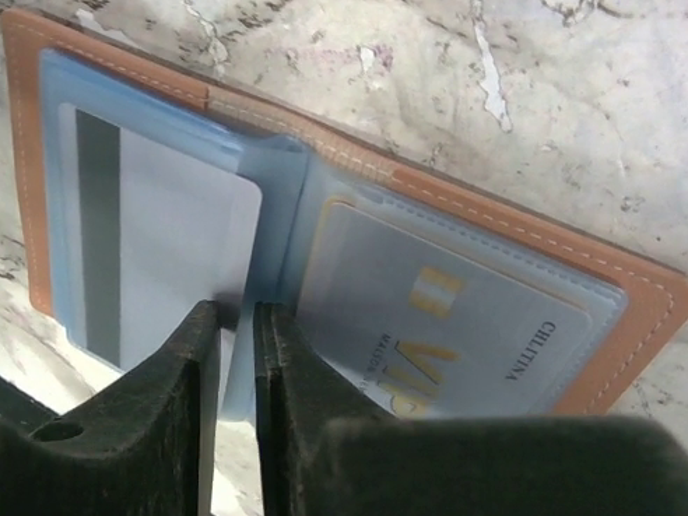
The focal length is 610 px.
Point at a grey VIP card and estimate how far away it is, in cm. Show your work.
Location: (453, 343)
Endpoints: (304, 280), (552, 386)
Apparent span = sqrt((552 - 304)^2 + (386 - 280)^2) = 270 px
Real span ≈ 5.6 cm
Depth = focal length * real span / apparent span = 610 * 5.6 / 270 = 12.7 cm
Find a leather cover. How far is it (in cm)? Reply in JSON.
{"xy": [660, 291], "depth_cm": 10.8}
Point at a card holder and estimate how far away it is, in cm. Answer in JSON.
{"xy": [478, 312], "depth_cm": 12.1}
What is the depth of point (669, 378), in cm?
11.8
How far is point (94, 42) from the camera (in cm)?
13.9
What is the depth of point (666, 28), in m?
0.090
